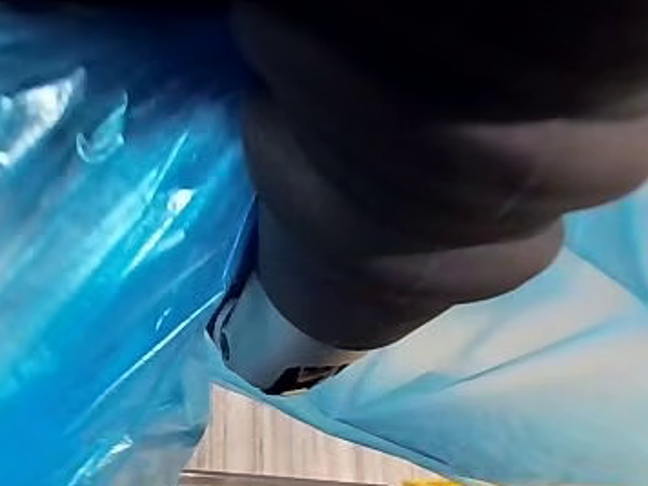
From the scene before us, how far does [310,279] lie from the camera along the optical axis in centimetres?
8.6

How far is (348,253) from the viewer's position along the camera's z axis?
0.260ft

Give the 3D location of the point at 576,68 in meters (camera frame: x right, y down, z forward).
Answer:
(0.023, -0.016, 0.055)

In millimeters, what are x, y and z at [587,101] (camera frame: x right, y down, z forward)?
(26, -14, 59)

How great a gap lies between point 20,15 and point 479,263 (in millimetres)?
81

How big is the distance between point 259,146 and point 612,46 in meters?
0.044

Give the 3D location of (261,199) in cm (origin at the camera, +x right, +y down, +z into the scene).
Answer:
(-1.0, -0.7, 8.5)

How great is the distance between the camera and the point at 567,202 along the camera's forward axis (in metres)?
0.068

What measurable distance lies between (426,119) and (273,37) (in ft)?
0.066

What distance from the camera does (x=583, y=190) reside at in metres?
0.066

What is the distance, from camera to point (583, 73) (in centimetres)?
5.5

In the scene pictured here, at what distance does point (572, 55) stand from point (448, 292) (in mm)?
39

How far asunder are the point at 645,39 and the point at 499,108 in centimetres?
1.3

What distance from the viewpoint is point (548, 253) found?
3.34 inches

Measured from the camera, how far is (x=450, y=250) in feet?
0.256

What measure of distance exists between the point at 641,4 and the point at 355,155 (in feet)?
0.100

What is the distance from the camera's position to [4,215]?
0.087 meters

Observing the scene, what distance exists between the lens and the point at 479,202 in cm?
6.7
